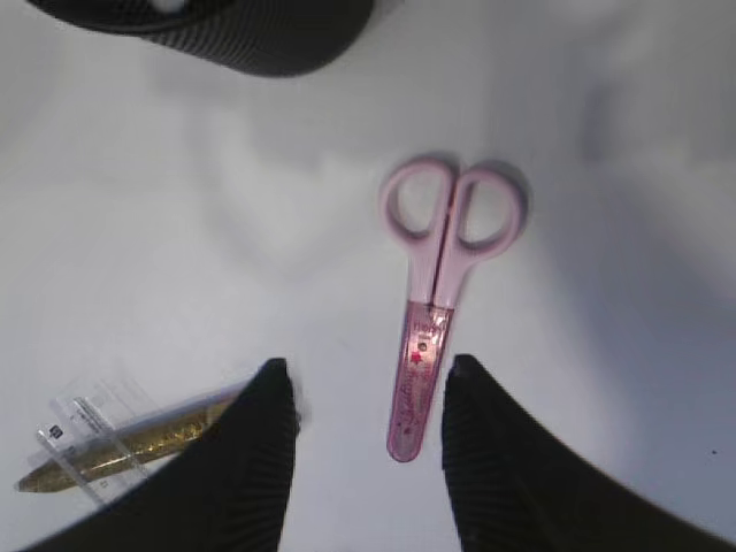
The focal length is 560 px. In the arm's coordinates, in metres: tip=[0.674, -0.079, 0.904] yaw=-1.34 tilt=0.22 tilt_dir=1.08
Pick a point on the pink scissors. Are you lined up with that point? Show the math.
Pink scissors: at (436, 312)
Spot straight below the gripper: (403, 247)
Error right in the picture ≈ 0.014 m
Error up in the picture ≈ -0.025 m
Picture right, in the arm's axes = (cos(yaw), sin(yaw)) = (cos(-1.34), sin(-1.34)) = (0.229, -0.973)
Picture up, in the arm's axes = (-sin(yaw), cos(yaw)) = (0.973, 0.229)
Move = error right · picture right + error up · picture up = 0.014 · (0.229, -0.973) + (-0.025) · (0.973, 0.229) = (-0.021, -0.019) m
New position = tip + move = (0.674, -0.079) + (-0.021, -0.019) = (0.653, -0.098) m
Distance to move = √((-0.021)² + (-0.019)²) = 0.028 m
Lined up (within 0.02 m)? 0.028 ≥ 0.02, so no
